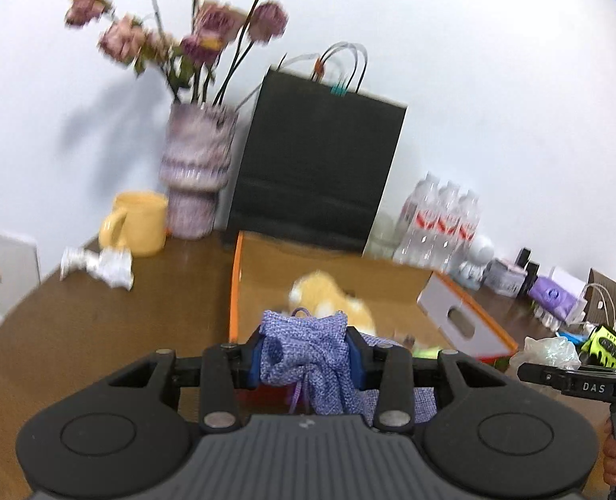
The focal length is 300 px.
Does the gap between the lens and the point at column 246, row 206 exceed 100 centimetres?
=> no
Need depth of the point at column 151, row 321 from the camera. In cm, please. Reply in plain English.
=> The estimated depth of the point at column 151, row 321 from the camera is 29.1 centimetres.
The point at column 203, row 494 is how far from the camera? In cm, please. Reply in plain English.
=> From the lens, the point at column 203, row 494 is about 3.5 centimetres away.
